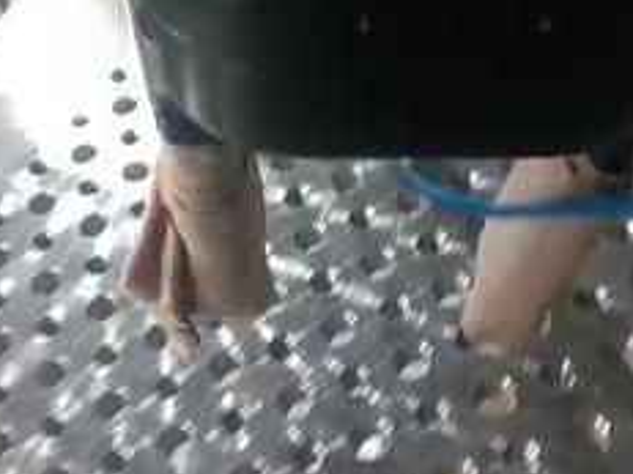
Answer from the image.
Question: what's the real distance the surface at <560, 300> to the surface at <387, 297>
Answer: 4.0 centimetres

Question: what's the real distance the surface at <382, 472> to the surface at <300, 447>
Answer: 1.9 centimetres

Question: what's the real distance the surface at <17, 72> to the surface at <568, 390>
Answer: 20.1 centimetres

